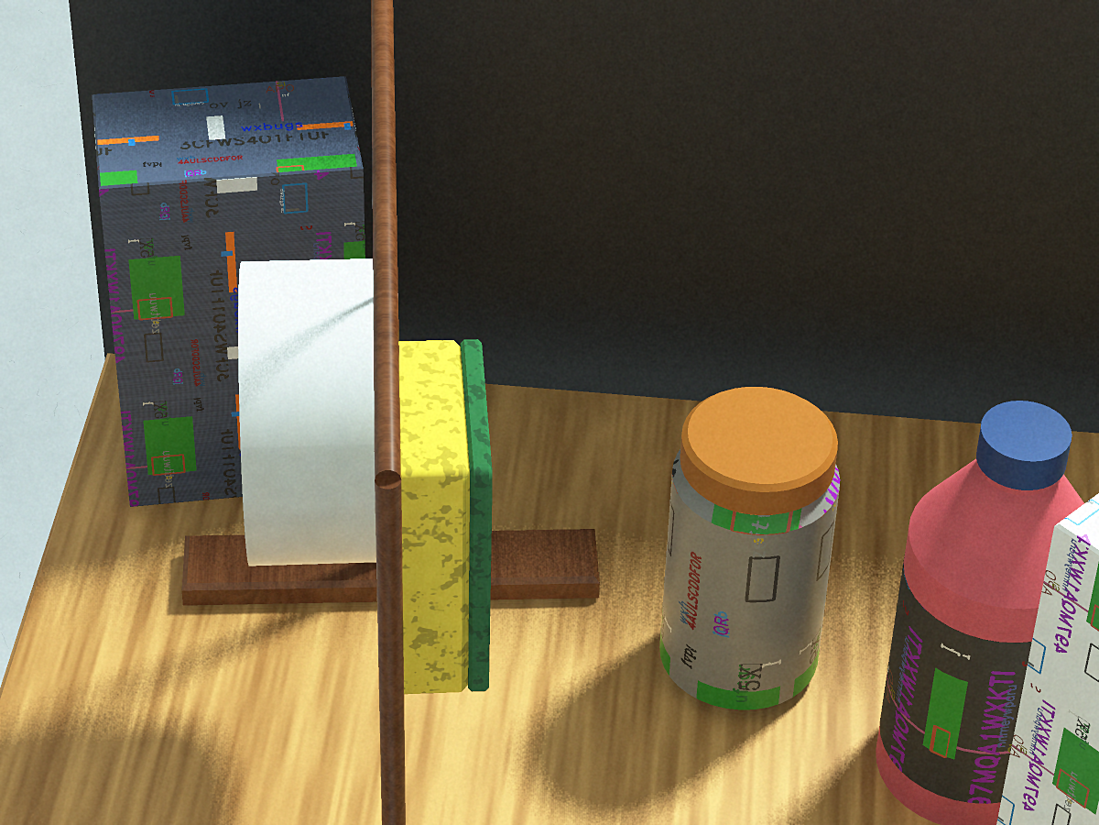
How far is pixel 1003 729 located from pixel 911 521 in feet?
0.26

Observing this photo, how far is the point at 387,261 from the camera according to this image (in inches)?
32.14

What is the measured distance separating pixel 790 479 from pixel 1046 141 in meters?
0.22

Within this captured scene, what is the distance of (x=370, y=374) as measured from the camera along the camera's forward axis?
934mm

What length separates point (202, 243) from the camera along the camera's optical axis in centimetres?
107.9

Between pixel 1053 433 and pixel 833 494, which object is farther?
pixel 833 494

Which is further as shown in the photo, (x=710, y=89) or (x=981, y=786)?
(x=710, y=89)

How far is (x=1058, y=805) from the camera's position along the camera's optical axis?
2.506ft

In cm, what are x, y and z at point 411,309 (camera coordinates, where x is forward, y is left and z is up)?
(124.3, 5.9, 4.4)

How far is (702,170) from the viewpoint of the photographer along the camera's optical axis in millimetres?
1180

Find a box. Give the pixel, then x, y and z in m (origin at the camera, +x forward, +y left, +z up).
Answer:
(190,243), at (1.078, 0.133, 0.062)

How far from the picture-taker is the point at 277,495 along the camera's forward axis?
0.94 meters

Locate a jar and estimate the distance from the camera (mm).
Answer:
(749, 547), 1025 mm

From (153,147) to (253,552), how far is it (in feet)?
0.63

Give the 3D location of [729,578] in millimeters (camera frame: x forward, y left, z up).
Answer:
(1037, -64, -59)

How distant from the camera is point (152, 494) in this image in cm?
115.8

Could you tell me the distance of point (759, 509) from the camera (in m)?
1.01

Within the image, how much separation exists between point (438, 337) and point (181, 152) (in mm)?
211
